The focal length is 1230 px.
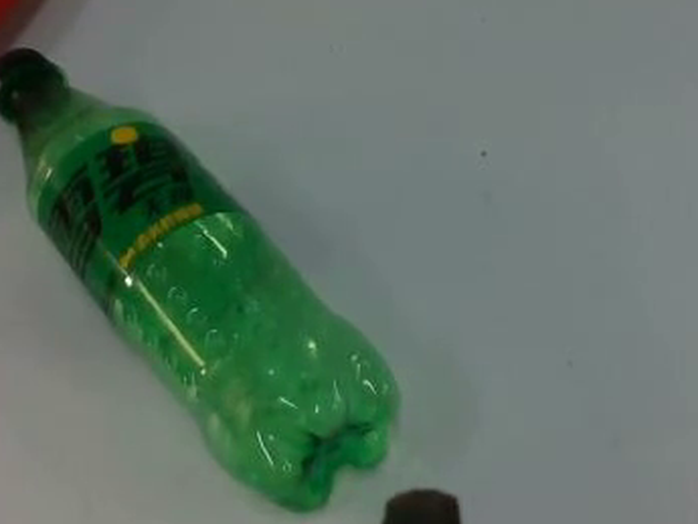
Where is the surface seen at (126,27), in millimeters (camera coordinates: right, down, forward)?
(-106, -113, 599)

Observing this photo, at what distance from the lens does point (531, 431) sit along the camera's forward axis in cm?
44.1

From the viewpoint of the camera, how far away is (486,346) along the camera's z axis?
466 mm

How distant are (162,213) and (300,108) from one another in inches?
5.00

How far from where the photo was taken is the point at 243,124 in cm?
55.2

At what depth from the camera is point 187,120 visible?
1.826 feet

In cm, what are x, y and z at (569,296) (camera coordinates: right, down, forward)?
(8.6, 1.3, 47.7)

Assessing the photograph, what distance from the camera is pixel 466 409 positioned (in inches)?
17.69

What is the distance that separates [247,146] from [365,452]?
0.173 m

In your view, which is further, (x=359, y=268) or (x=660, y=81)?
(x=660, y=81)

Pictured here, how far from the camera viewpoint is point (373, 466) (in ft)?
1.416

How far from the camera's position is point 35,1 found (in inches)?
24.27

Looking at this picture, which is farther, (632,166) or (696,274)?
(632,166)

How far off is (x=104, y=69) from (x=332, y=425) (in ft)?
0.826

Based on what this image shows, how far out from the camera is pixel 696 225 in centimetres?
49.3

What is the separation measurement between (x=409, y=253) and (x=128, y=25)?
199 mm

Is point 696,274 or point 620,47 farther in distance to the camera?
point 620,47

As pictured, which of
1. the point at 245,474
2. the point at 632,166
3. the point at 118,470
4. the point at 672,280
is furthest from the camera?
the point at 632,166

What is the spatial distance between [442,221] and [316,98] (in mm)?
94

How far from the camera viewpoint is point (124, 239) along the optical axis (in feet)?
1.466

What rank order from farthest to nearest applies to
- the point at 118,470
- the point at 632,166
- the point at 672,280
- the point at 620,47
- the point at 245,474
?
1. the point at 620,47
2. the point at 632,166
3. the point at 672,280
4. the point at 118,470
5. the point at 245,474

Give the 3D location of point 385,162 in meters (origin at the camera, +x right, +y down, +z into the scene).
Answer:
(0.016, -0.043, 0.529)

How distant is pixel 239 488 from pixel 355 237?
11.9cm
